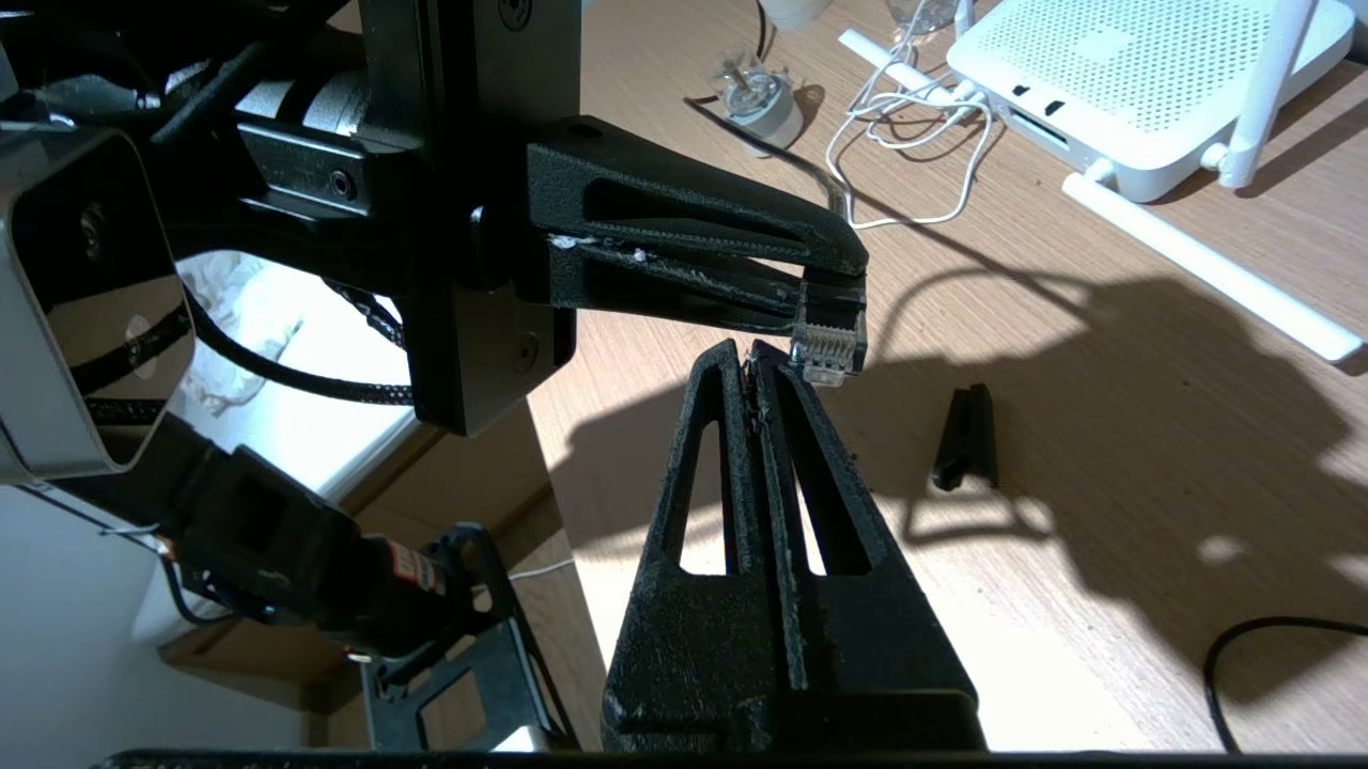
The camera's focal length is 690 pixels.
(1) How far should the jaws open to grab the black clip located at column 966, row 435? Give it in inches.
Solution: Around 1.1 inches
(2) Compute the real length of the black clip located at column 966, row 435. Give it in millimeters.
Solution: Around 49 millimeters
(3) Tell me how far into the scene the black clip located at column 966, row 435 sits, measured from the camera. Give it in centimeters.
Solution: Around 36.4 centimeters
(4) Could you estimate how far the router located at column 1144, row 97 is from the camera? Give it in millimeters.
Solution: Around 353 millimeters
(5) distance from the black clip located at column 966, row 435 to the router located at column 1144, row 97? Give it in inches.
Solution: Around 7.8 inches
